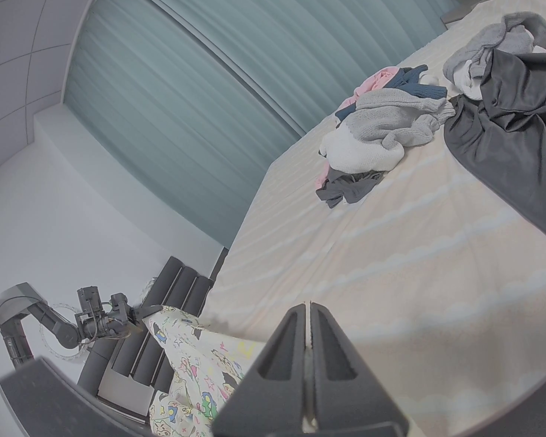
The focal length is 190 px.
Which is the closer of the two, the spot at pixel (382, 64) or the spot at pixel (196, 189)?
That would be the spot at pixel (382, 64).
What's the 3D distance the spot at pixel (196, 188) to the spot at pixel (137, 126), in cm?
Around 84.9 centimeters.
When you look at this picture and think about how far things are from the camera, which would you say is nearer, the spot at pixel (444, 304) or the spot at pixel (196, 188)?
The spot at pixel (444, 304), by the look of it.
